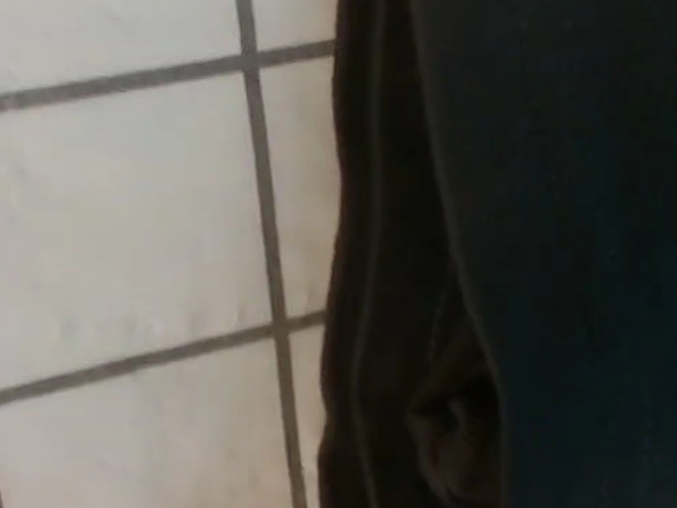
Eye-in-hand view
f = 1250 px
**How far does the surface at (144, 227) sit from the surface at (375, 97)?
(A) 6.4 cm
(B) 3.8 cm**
(B) 3.8 cm

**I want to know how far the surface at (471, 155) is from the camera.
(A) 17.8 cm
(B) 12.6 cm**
(A) 17.8 cm

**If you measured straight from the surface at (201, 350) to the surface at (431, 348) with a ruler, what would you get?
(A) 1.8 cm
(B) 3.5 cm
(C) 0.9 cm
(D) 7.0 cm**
(B) 3.5 cm

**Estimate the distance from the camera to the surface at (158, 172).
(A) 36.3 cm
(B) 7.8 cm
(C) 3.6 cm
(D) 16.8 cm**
(D) 16.8 cm

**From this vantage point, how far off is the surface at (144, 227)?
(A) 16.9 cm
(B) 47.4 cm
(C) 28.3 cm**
(A) 16.9 cm

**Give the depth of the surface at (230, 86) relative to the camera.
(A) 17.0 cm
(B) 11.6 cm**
(A) 17.0 cm

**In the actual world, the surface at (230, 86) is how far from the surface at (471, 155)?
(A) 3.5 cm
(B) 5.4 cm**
(A) 3.5 cm

